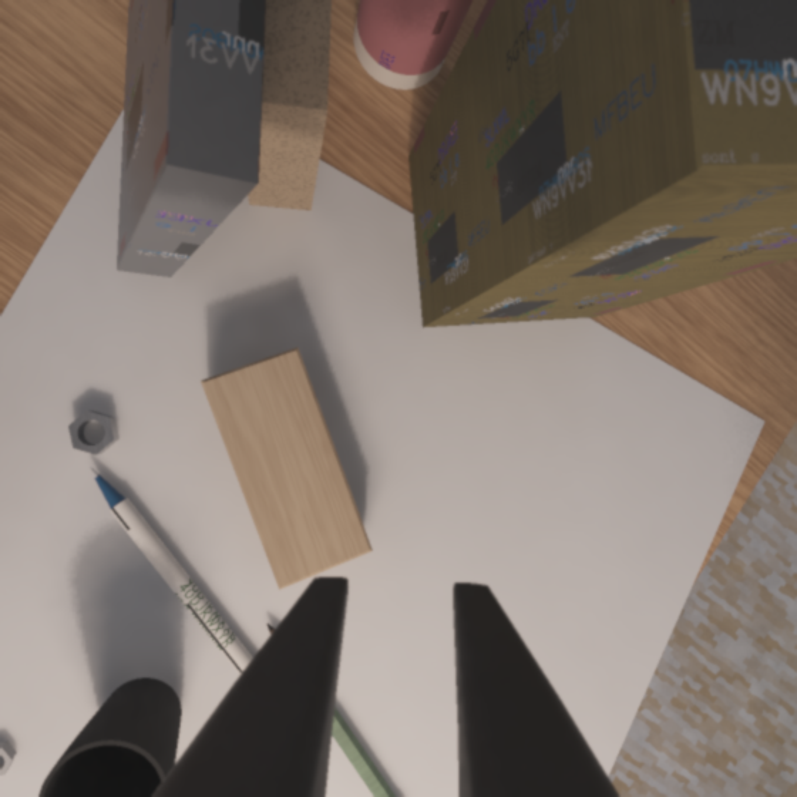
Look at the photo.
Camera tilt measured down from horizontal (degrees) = 79 degrees
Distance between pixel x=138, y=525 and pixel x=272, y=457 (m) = 0.078 m
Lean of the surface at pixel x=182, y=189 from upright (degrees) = 0 degrees
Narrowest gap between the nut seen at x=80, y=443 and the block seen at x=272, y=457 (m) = 0.048 m
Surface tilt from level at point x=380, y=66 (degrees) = 89 degrees
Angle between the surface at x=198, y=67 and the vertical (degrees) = 72 degrees
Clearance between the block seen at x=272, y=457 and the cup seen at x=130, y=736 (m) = 0.074 m
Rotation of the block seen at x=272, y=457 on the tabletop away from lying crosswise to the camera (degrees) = 70 degrees
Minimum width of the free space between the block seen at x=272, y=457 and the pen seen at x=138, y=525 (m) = 0.036 m
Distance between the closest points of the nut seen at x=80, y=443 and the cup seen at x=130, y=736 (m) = 0.113 m
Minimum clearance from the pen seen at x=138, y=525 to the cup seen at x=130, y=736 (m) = 0.030 m
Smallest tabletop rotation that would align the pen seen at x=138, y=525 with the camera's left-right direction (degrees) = 54 degrees
